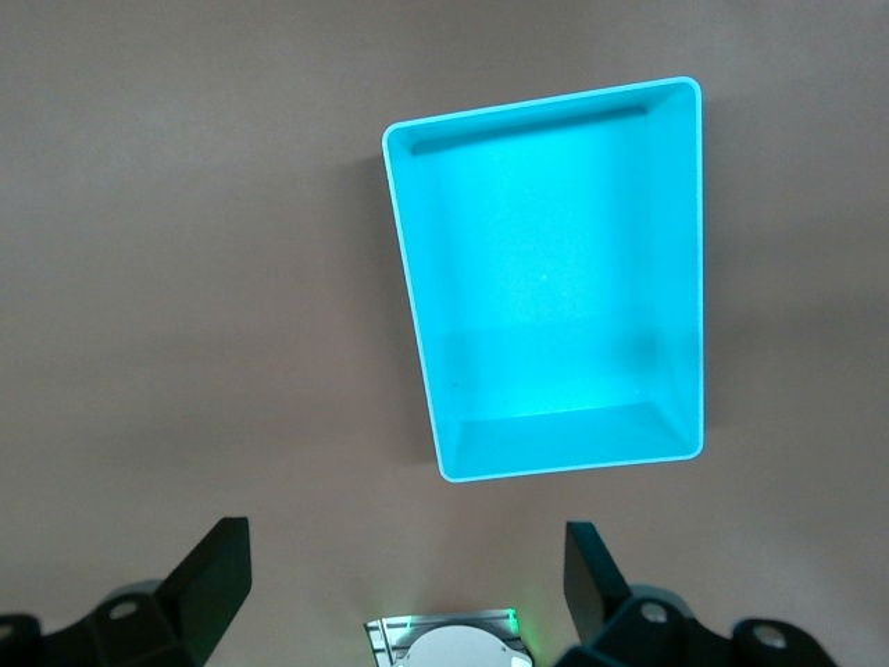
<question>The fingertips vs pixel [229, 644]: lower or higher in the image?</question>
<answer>higher</answer>
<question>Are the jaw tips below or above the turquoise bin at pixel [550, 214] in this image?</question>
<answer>below</answer>
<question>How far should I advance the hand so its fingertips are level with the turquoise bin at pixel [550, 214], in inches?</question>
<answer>14.7</answer>
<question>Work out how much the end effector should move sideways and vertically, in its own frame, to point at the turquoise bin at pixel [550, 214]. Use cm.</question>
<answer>right 11.4; up 13.4</answer>
